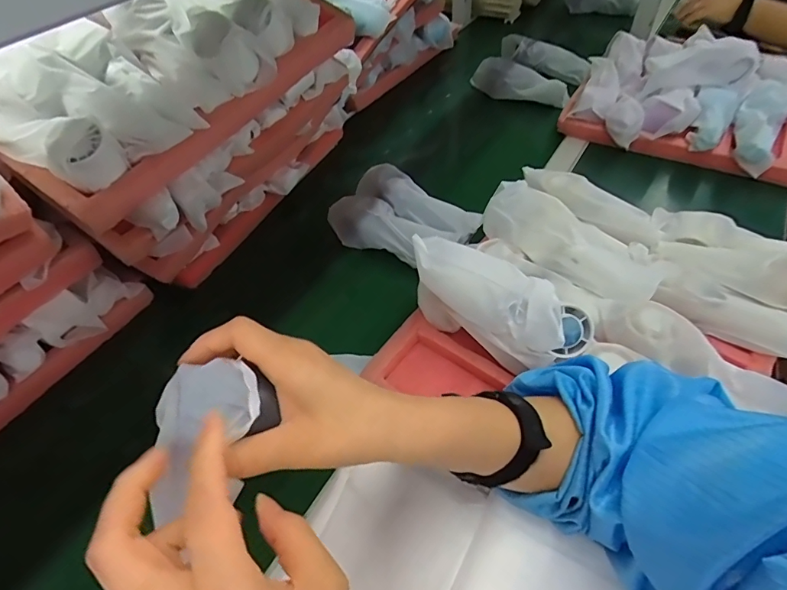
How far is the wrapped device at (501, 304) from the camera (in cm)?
43.5
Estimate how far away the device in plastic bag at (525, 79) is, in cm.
85.9
